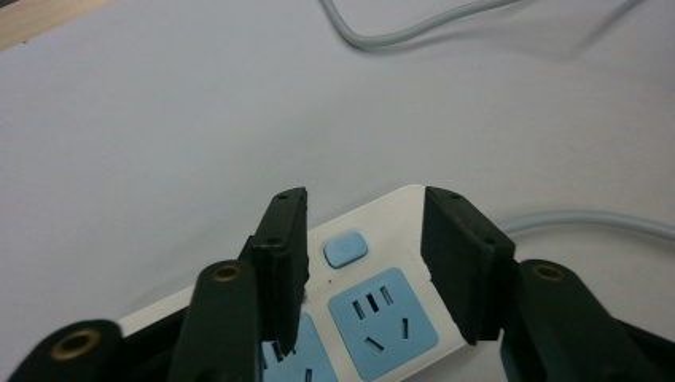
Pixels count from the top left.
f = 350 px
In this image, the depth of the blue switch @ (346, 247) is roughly 15 centimeters.
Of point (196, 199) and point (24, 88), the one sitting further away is point (24, 88).
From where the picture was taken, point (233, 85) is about 23 centimeters away.
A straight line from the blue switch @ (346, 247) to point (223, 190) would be 9 centimeters long.
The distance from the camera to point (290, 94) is 23 centimeters.
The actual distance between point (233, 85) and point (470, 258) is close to 21 centimeters.
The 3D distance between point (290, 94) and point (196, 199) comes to 9 centimeters.
